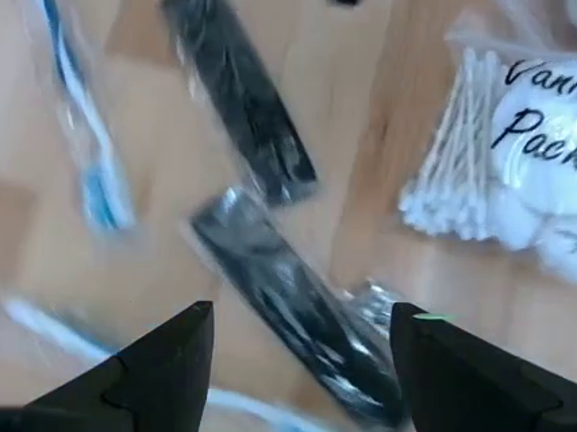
- Which direction, right or left as seen by the camera, moves the wrapped toothbrush located at 87,130 horizontally farther from the vanity pack located at 565,142?
- Left
- Using only one horizontal arrow key, which one, left or right, walks a crosshair from the vanity pack located at 565,142 onto the dark comb located at 295,304?
- Left
- If the picture were gradually cropped from its left side, which of the dark comb located at 295,304 or the wrapped toothbrush located at 87,130 would survive longer?
- The dark comb
